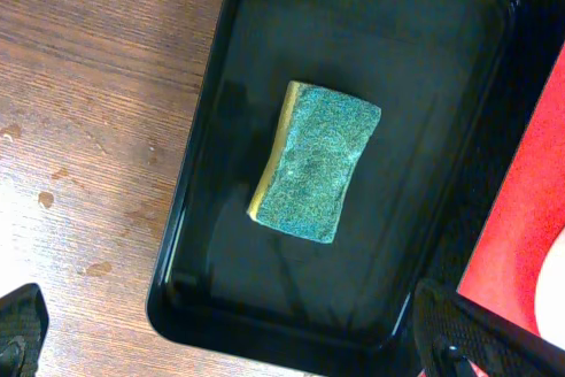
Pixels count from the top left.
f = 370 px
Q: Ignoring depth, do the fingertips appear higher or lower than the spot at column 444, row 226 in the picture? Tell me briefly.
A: The fingertips are lower in the picture.
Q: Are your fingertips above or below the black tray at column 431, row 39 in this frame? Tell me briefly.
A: The fingertips appear below the black tray at column 431, row 39 in the frame.
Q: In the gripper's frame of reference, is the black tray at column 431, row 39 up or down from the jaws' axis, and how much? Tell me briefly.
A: You'd move 4.2 centimetres up.
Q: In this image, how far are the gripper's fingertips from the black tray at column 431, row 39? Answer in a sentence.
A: The gap between the jaw tips and the black tray at column 431, row 39 is about 23.2 centimetres.
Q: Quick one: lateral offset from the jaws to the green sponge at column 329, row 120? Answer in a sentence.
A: The off-center distance of the green sponge at column 329, row 120 from the gripper centerline is 6.0 centimetres to the right.
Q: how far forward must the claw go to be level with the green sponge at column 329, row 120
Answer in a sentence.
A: In the gripper's forward direction, the gap from the tips to the green sponge at column 329, row 120 measures 14.9 centimetres.
